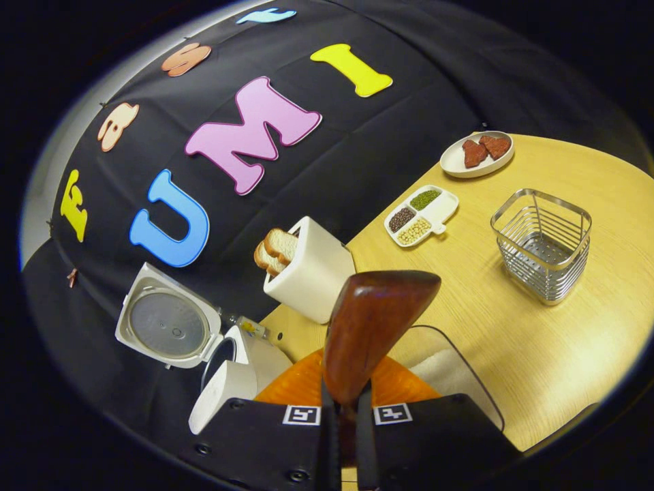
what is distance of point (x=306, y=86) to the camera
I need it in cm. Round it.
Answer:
50 centimetres or so.
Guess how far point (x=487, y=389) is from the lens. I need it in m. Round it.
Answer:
Estimated at 0.13 metres.
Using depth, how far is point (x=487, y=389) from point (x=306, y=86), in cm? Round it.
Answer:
They're about 85 centimetres apart.
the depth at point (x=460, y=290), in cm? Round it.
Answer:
26 centimetres from the camera.
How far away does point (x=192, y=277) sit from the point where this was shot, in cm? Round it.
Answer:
The depth is 71 centimetres.
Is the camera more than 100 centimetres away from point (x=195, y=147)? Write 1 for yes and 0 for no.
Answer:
0
